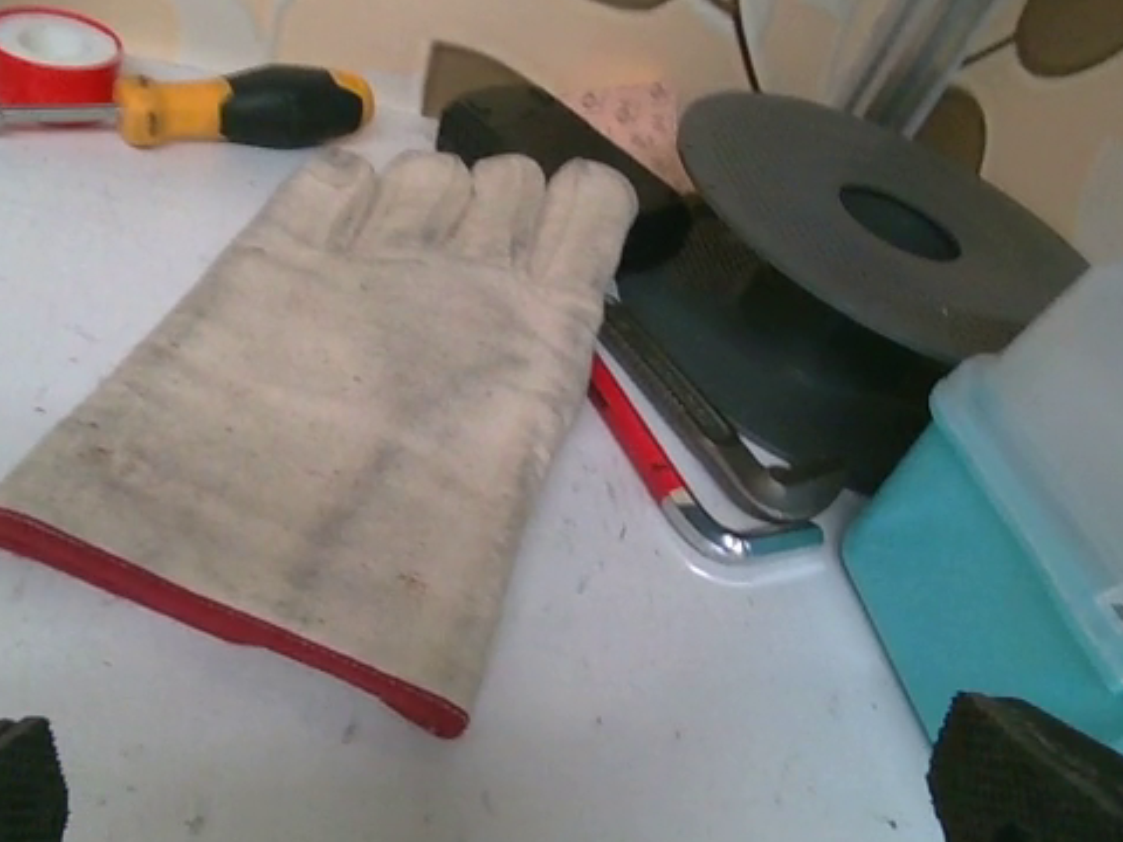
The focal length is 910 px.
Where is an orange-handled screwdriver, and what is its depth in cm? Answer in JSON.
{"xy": [270, 106], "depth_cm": 37.7}
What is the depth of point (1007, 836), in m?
0.082
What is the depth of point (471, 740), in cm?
22.7
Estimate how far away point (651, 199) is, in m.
0.392
